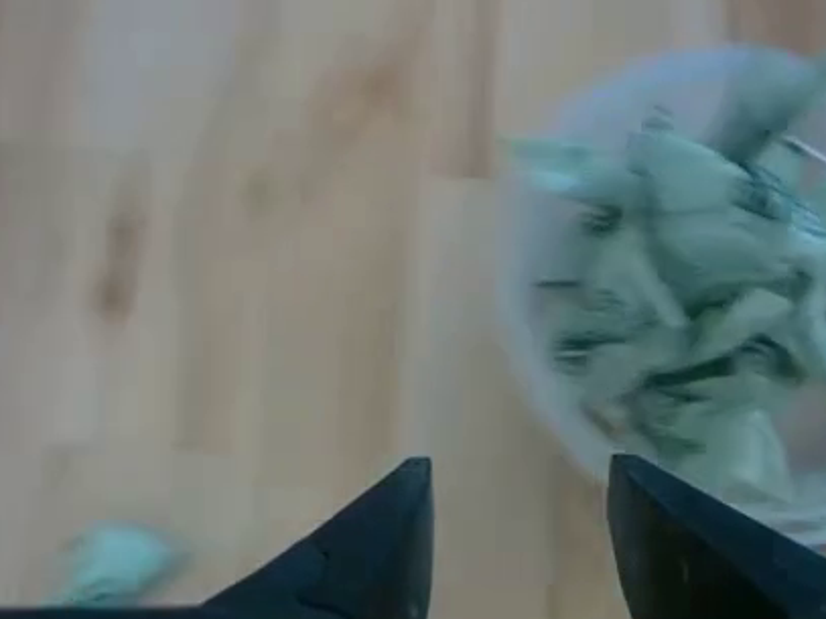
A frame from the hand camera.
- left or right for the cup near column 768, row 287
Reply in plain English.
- Looks like right.
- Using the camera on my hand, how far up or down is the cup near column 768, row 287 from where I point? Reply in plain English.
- 2.9 cm up relative to the gripper axis.
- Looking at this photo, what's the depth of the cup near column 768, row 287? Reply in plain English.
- Looks like 12.0 cm.
